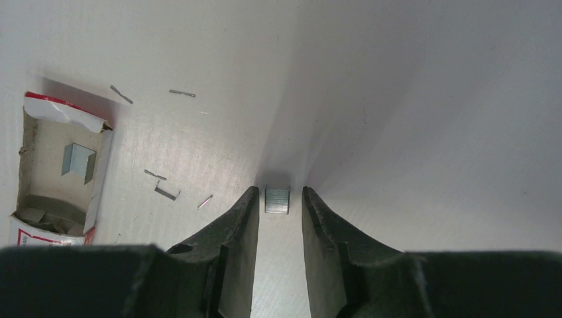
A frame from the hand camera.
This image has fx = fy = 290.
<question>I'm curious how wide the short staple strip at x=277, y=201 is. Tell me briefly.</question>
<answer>Roughly 0.013m.</answer>
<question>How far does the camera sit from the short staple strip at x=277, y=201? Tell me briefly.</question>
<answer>Close to 0.153m.</answer>
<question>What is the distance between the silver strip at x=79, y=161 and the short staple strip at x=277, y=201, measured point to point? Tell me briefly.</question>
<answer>Roughly 0.108m in a straight line.</answer>
